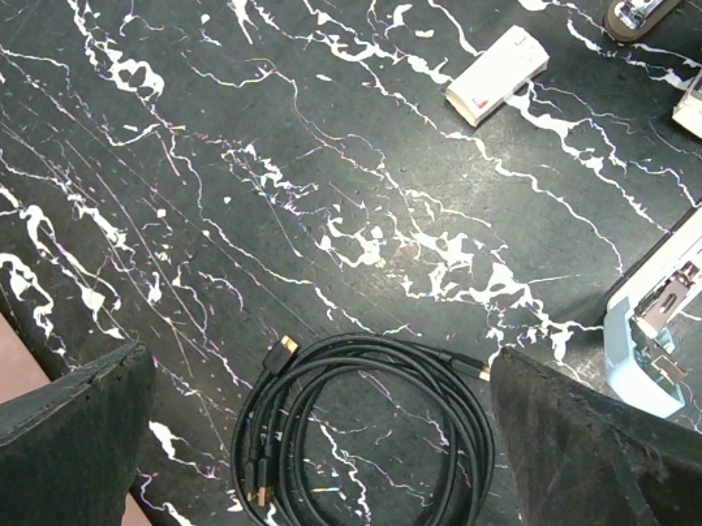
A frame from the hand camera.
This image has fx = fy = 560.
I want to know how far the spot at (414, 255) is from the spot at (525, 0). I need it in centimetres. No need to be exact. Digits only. 17
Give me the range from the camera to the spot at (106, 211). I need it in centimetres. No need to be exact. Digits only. 39
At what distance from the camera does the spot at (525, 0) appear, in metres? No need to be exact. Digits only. 0.36
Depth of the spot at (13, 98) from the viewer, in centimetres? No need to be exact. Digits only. 41
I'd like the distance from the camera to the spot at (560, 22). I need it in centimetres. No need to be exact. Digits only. 35
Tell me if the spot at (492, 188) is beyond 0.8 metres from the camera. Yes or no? no
